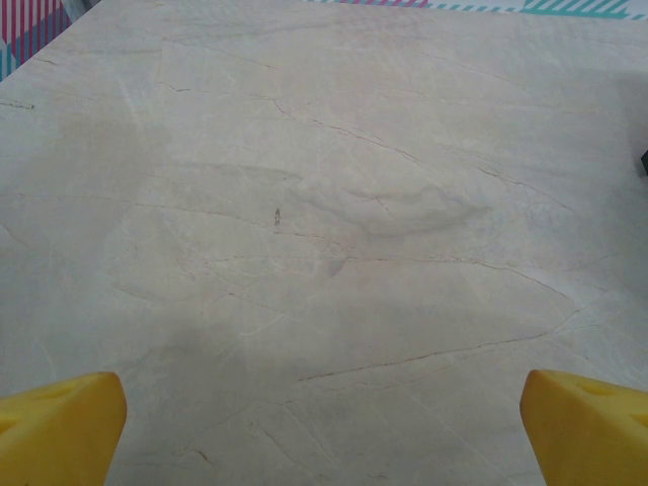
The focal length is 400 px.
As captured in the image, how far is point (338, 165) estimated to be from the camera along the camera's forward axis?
0.221m

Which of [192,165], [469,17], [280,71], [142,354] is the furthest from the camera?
[469,17]

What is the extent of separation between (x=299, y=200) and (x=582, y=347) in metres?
0.139

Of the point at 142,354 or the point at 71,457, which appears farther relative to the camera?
the point at 142,354

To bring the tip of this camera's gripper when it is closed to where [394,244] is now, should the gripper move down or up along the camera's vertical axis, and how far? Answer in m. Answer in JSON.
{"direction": "up", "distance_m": 0.035}

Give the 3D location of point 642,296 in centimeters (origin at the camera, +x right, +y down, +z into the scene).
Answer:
(13.8, 2.2, 16.7)

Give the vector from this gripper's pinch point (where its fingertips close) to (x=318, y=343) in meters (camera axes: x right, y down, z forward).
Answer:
(-0.001, 0.004, 0.064)

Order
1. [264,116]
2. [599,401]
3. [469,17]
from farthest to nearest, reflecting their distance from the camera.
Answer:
[469,17], [264,116], [599,401]

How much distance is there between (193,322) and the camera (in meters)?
0.164

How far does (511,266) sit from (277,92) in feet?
0.599

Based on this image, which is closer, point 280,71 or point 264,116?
point 264,116

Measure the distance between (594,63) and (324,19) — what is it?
20.9cm

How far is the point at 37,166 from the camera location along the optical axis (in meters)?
0.226

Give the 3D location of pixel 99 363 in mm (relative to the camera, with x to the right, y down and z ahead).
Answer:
(-85, 47, 153)

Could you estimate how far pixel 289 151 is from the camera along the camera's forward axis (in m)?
0.229

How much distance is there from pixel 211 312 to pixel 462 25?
0.308 m

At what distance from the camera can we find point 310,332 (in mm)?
160

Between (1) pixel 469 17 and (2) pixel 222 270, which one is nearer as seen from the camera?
(2) pixel 222 270

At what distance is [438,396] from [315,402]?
0.147 ft

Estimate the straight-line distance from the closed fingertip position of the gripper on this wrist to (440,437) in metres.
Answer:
0.067

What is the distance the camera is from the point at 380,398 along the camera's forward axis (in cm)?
14.4

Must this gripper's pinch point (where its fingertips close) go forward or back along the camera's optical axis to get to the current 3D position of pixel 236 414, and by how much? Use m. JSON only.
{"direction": "forward", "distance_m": 0.048}

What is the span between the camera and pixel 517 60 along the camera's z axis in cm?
28.9

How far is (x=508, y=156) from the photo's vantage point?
0.223 m

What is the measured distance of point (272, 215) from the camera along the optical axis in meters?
0.200

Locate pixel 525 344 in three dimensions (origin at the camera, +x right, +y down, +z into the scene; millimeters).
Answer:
(82, 39, 155)

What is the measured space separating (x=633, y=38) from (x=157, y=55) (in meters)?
0.367
